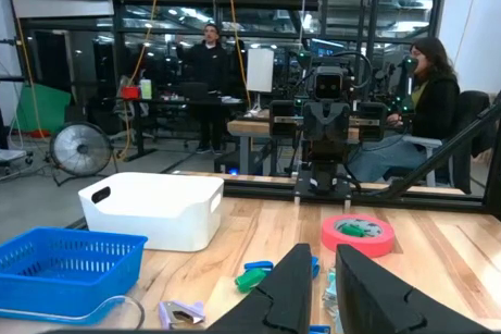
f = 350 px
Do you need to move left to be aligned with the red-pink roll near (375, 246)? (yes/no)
no
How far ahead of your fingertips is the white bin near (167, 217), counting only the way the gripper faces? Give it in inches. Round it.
~14 in
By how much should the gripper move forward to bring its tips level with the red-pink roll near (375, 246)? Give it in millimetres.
~378 mm
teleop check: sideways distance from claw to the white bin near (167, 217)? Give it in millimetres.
left by 189 mm
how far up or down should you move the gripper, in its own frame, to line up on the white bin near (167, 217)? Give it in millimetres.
down by 142 mm
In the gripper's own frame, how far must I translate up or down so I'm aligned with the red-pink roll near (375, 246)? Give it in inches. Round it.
down by 8 in
